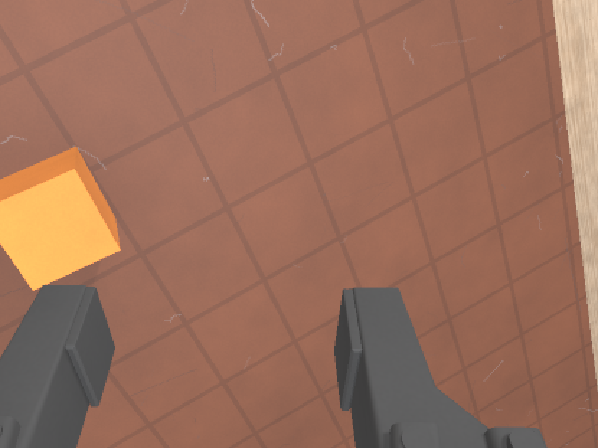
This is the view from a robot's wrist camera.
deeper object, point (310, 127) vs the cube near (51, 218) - Point (310, 127).
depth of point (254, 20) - 8 inches.
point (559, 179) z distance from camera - 12 inches.
